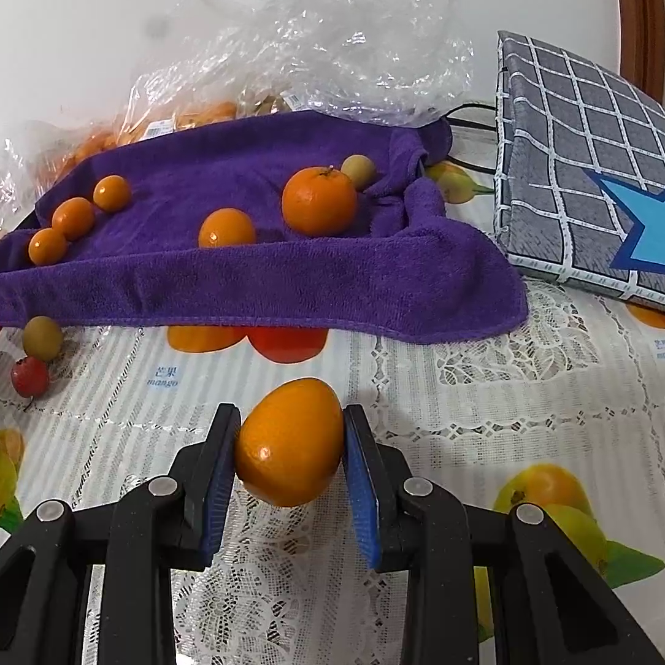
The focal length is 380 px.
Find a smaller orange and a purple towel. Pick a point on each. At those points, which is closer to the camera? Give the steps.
Smaller orange: pixel (226, 226), depth ≈ 19.0 cm
Purple towel: pixel (410, 273), depth ≈ 14.4 cm
Compare the depths: 14.4 < 19.0
Closer: purple towel
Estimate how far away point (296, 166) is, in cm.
28.9
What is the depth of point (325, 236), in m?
0.20
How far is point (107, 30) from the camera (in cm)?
37.7
